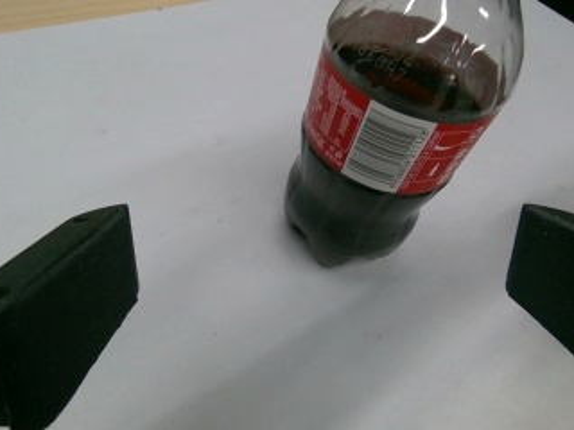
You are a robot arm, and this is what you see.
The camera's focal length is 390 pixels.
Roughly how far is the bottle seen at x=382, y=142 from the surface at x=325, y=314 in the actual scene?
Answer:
Roughly 86 millimetres.
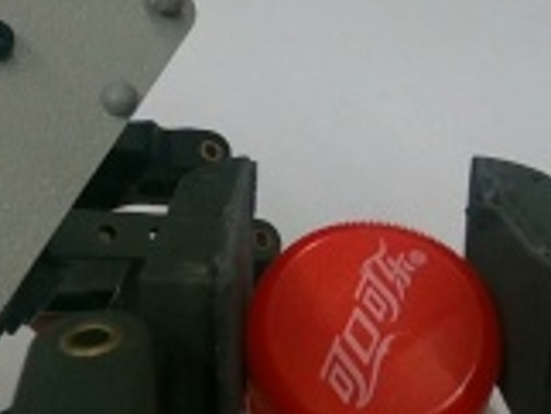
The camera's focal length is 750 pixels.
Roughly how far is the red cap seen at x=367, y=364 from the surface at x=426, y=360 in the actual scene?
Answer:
Roughly 8 millimetres.
